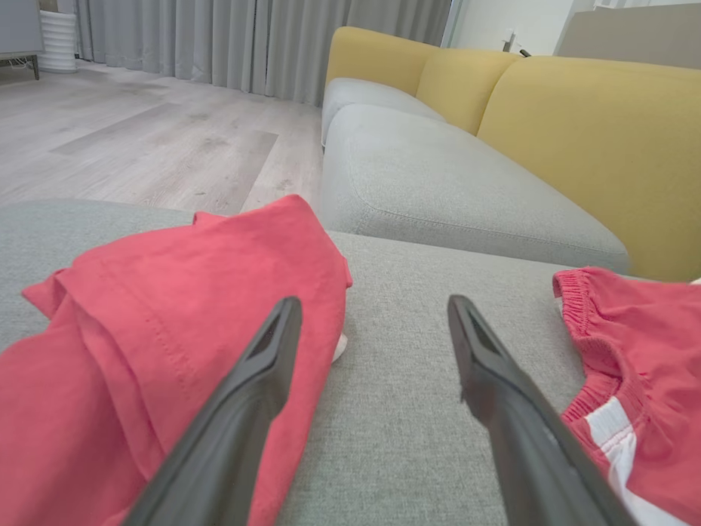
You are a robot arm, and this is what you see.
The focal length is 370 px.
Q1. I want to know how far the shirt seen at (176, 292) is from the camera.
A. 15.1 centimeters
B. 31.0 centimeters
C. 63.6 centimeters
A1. A.

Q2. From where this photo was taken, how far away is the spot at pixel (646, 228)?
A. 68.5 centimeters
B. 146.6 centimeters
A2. A.

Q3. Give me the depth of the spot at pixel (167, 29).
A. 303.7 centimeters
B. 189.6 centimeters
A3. A.

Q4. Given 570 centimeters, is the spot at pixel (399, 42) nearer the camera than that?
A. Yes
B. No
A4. A.

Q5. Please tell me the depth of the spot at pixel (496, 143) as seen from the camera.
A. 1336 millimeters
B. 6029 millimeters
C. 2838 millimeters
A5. A.

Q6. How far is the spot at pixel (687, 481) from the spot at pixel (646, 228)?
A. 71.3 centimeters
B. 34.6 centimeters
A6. A.

